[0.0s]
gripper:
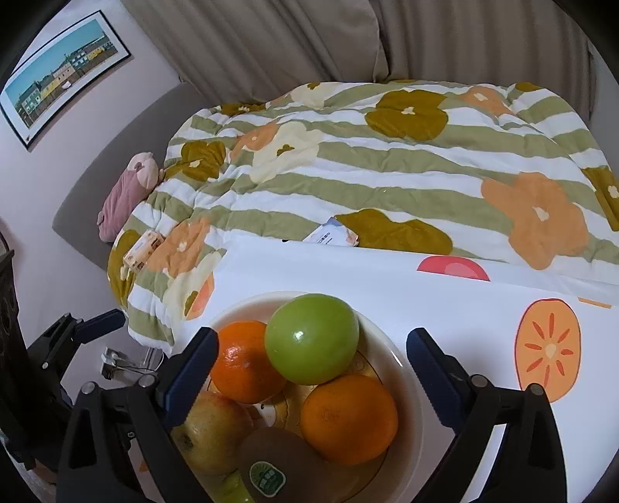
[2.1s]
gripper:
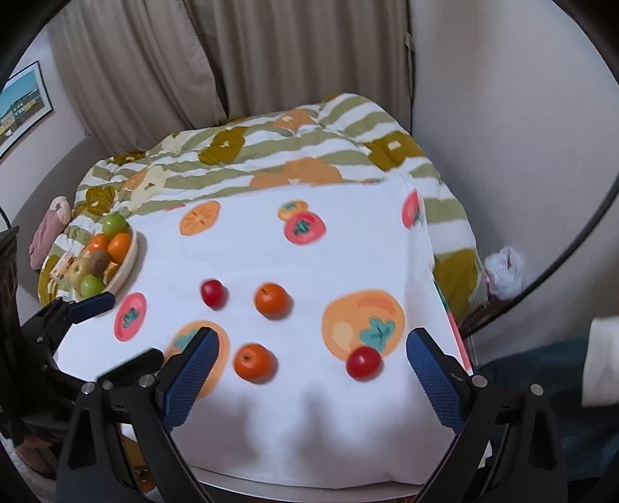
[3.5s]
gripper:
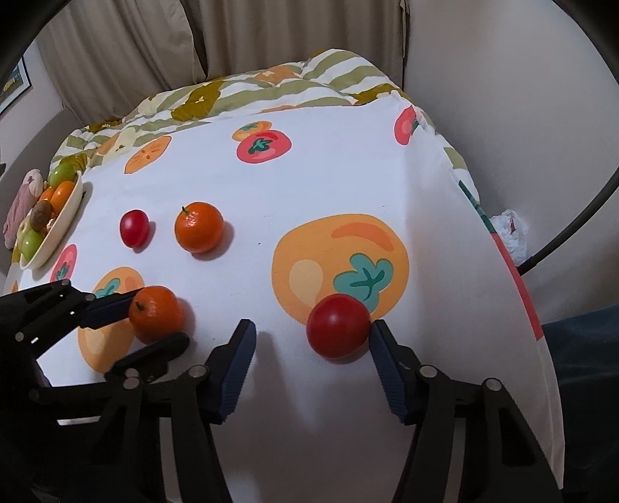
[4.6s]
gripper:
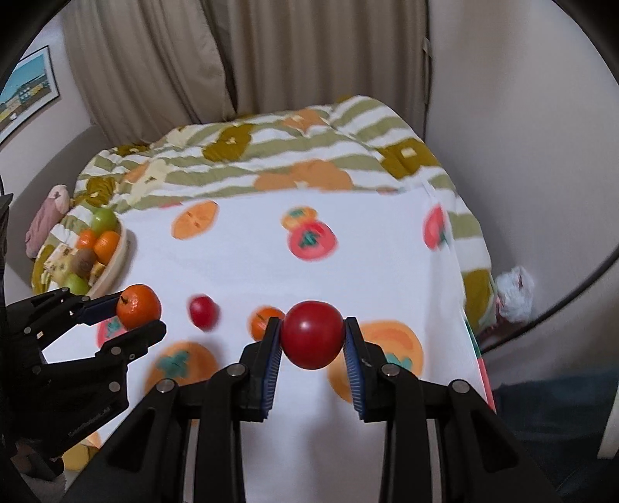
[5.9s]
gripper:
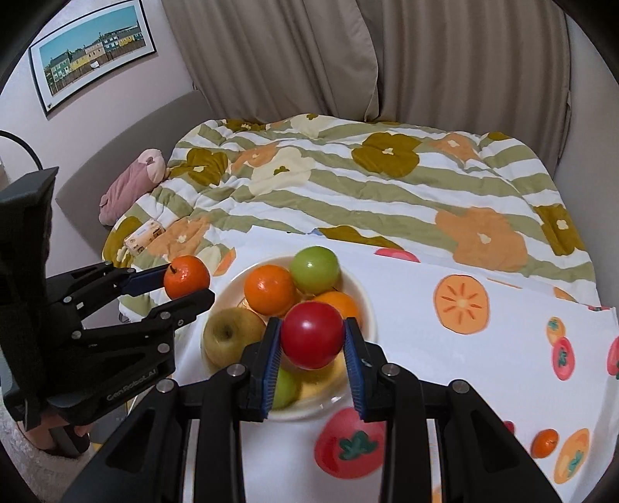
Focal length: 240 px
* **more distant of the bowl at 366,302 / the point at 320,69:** point at 320,69
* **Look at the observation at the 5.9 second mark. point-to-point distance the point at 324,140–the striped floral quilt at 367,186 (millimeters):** 443
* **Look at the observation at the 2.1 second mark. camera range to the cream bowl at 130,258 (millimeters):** 314
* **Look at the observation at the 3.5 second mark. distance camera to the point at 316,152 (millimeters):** 210
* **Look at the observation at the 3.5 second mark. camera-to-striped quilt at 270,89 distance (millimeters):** 618
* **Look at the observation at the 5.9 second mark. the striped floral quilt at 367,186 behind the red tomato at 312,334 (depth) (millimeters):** 601
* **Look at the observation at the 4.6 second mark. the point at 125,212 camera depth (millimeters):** 752
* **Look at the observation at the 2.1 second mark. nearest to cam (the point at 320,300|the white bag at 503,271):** point at 320,300
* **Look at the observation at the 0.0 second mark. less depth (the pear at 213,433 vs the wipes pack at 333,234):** pear
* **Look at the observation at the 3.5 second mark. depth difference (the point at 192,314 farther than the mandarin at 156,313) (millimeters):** 28
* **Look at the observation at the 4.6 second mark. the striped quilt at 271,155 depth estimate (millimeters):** 740
